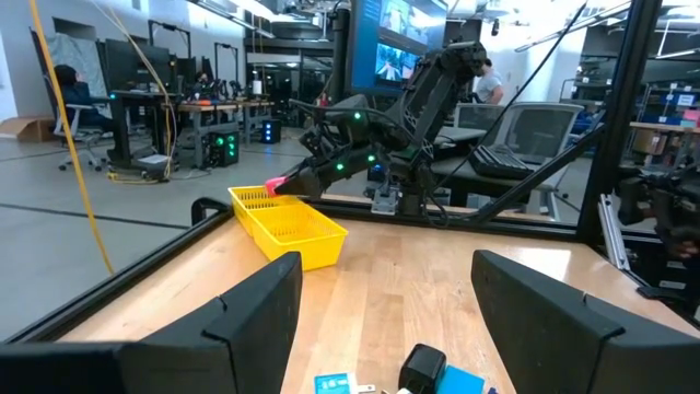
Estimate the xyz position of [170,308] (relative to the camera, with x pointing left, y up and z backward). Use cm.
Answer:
(21.7, -12.8, -41.8)

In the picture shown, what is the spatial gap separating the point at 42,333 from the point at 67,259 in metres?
2.455

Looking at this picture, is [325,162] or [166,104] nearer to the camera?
[325,162]

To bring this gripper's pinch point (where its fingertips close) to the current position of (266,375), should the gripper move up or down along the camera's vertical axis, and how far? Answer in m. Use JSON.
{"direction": "down", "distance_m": 0.019}

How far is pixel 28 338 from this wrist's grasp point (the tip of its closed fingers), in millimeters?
403

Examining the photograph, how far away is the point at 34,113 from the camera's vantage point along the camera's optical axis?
15.818 ft

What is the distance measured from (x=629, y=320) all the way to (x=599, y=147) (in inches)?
29.32

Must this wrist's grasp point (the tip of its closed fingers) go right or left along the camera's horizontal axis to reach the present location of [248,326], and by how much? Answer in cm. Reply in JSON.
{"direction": "left", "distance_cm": 3.0}

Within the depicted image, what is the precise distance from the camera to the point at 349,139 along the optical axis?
612 mm

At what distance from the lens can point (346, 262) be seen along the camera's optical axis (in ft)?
1.847

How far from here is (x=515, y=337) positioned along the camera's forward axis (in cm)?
8.3

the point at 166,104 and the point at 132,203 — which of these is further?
the point at 166,104

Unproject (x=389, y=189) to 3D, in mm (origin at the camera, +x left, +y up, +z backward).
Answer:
(-89, 26, -850)

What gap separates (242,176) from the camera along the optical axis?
14.398 feet

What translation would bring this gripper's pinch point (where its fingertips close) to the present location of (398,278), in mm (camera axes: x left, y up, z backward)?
(-57, -95, -413)

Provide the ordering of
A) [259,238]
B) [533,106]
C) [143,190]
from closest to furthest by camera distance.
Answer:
1. [259,238]
2. [533,106]
3. [143,190]

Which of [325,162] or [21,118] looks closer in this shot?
[325,162]

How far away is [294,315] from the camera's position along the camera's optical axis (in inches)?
3.81

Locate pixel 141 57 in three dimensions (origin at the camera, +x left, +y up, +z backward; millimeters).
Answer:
(2348, 1593, -3899)

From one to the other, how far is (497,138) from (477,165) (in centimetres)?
102.1

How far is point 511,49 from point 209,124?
4234mm

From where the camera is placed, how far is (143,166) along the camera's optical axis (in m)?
4.106

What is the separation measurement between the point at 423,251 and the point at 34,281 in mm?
2398

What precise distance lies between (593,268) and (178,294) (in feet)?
2.130

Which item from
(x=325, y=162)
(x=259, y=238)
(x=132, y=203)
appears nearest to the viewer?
(x=259, y=238)

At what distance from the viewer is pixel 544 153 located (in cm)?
181.1

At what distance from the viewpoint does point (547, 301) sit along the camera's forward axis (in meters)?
0.071
